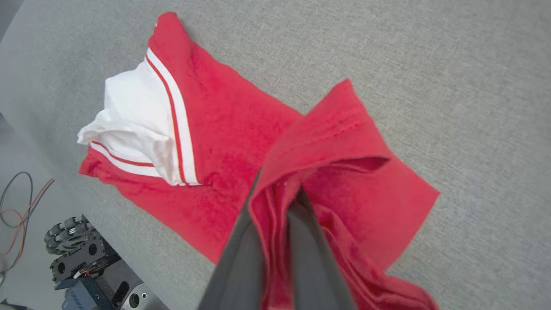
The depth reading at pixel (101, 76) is 27.1 cm.
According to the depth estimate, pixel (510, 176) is 15.6 cm from the camera.
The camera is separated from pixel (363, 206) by 17.0 cm.
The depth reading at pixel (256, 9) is 22.4 cm.
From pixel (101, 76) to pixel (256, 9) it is 20.7 cm.
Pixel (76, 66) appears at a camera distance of 29.1 cm.
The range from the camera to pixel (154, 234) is 23.0 cm.
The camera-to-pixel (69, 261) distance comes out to 48.2 cm.
